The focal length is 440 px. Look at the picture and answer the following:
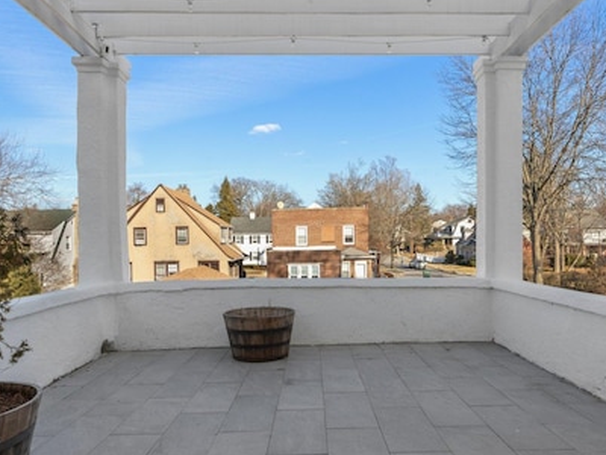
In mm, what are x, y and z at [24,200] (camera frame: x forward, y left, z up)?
(11382, 7053, 644)

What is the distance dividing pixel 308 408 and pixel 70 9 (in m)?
4.30

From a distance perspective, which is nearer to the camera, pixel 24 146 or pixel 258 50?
pixel 258 50

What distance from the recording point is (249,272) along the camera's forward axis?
2459 centimetres

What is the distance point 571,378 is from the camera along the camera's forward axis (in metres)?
3.52

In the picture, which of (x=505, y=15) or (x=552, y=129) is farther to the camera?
(x=552, y=129)

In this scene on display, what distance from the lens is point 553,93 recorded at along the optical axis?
1216 centimetres

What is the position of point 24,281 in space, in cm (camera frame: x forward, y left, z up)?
(467, 292, -58)

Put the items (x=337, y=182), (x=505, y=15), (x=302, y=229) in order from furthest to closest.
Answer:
1. (x=337, y=182)
2. (x=302, y=229)
3. (x=505, y=15)

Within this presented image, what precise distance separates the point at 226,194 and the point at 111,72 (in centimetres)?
3506

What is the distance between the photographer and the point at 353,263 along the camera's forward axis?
1874 cm

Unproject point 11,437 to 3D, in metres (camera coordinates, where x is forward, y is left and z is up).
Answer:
(1.90, 1.27, -0.92)

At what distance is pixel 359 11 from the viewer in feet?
14.7

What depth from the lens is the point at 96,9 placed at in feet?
14.6

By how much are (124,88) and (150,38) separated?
2.16 feet

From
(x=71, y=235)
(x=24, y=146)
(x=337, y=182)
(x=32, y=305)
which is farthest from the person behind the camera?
(x=337, y=182)

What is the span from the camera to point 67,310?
4120 millimetres

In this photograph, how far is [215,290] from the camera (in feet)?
16.5

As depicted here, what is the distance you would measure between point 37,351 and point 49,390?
0.35m

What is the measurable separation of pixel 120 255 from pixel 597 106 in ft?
40.8

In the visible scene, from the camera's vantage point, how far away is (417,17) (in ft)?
15.6

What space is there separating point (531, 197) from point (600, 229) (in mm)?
2197

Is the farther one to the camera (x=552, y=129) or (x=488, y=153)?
(x=552, y=129)
